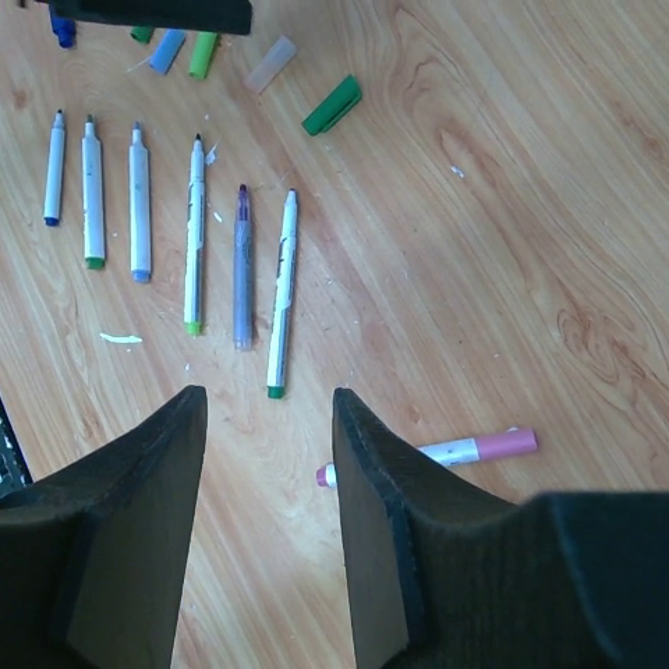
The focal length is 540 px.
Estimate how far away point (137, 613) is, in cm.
8.4
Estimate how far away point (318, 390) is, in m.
0.33
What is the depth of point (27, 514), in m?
0.06
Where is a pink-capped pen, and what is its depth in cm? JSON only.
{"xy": [516, 442], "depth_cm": 29.0}
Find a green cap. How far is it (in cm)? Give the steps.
Pixel: (346, 96)
Endpoints: (308, 133), (357, 83)
Size in pixels = √((357 − 308)² + (133 − 83)²) = 70 px
Actual size ≈ 4.1 cm
Distance from the camera = focal length × actual size / size in pixels = 540 × 4.1 / 70 = 31.6 cm
